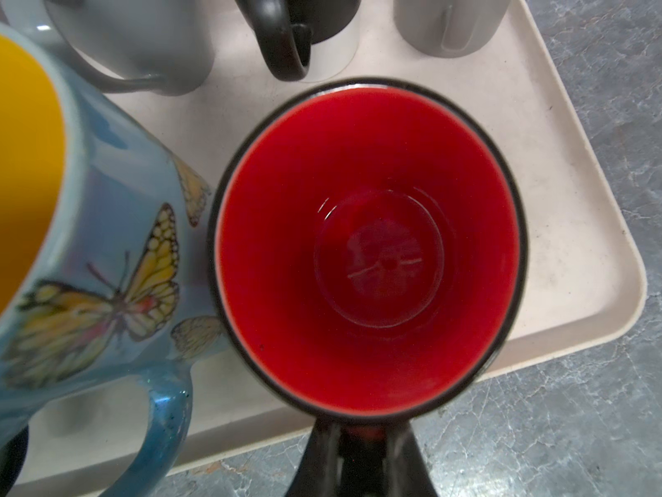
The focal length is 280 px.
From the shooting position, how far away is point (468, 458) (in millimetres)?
134

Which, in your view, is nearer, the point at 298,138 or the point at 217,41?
the point at 298,138

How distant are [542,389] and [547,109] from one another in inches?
6.03

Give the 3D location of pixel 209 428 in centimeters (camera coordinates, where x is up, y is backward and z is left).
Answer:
(-8.6, -14.9, 6.0)

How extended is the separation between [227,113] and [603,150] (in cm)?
23.4

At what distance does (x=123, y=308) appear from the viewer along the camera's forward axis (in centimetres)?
7.2

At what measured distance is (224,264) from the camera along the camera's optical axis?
7.5 centimetres

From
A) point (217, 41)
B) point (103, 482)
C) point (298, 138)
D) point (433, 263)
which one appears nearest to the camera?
point (298, 138)

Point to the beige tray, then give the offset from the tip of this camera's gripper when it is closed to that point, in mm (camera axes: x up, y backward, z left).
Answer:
(579,258), offset (44, -45, -128)

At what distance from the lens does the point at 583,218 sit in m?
0.143

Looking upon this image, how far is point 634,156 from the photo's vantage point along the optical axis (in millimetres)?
149

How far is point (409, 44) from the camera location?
0.175m

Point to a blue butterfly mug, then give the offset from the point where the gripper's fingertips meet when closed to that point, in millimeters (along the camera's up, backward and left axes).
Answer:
(85, 276), offset (44, 34, 59)

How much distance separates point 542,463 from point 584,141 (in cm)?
16.6

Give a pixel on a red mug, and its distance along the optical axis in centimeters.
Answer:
(369, 258), 13.6 centimeters

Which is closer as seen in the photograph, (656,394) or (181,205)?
(181,205)

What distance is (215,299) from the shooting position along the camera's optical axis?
0.072m

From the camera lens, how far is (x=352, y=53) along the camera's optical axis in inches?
6.86

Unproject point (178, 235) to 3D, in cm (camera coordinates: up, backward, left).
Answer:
(0.4, -8.5, 4.3)

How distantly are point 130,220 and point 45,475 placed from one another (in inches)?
6.64
